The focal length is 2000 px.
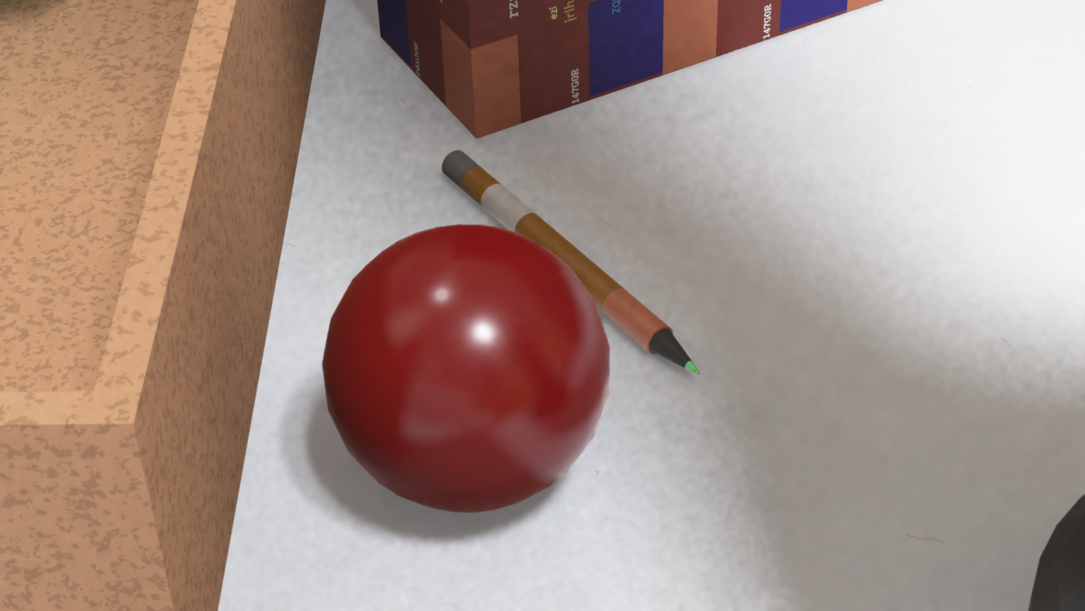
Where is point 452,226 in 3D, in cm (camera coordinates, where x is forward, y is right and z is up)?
(38.9, -1.7, 1.5)

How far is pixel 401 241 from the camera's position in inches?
15.38

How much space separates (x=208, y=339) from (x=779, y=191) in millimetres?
163

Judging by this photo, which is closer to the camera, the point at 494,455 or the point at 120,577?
the point at 120,577

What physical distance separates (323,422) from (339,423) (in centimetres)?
4.2

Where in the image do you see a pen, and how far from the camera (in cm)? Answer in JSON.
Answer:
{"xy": [585, 268], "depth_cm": 45.3}

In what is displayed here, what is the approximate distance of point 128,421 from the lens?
31.8 centimetres

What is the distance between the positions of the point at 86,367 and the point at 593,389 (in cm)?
12.2

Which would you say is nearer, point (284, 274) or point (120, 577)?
point (120, 577)

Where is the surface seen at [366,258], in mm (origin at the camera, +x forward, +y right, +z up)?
(469, -41, 11)

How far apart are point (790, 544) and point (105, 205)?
7.50 inches

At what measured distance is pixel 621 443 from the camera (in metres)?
0.419

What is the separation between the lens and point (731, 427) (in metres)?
0.422

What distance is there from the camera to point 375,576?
39.2cm

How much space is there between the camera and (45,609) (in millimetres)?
346

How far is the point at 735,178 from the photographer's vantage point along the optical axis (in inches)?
19.25

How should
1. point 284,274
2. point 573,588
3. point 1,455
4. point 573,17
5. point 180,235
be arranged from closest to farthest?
point 1,455 → point 180,235 → point 573,588 → point 284,274 → point 573,17

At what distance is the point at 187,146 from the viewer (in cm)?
37.6
